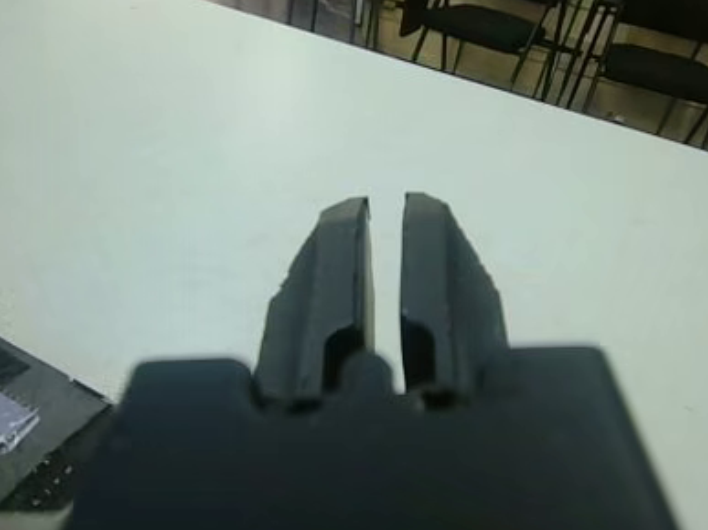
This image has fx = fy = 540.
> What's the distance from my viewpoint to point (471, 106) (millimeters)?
556 millimeters.
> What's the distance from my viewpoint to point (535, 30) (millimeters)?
2296 millimeters.
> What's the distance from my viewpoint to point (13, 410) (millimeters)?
195 millimeters.
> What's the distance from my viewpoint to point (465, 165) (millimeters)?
447 millimeters.
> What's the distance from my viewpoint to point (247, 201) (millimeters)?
362 millimeters.
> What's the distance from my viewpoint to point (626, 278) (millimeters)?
347 millimeters.
